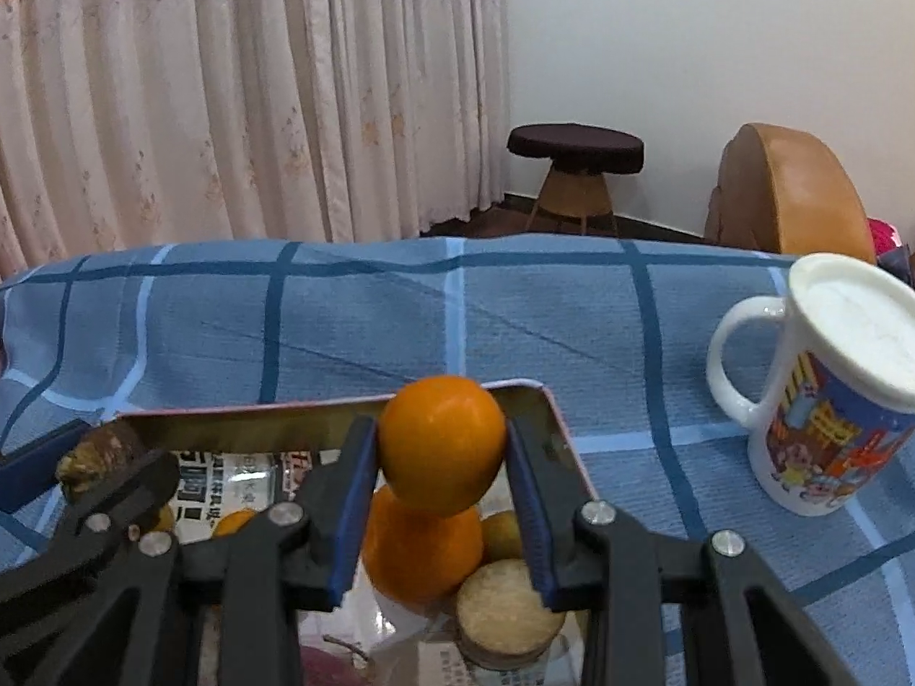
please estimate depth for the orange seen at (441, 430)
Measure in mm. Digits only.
103
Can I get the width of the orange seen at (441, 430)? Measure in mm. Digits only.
31
